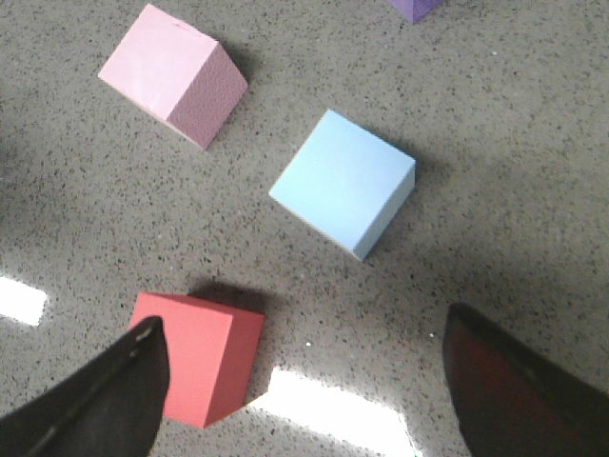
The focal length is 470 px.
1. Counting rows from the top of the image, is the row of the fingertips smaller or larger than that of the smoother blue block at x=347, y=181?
larger
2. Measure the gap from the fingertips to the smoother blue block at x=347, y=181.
6.0 in
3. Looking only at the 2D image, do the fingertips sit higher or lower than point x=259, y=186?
lower
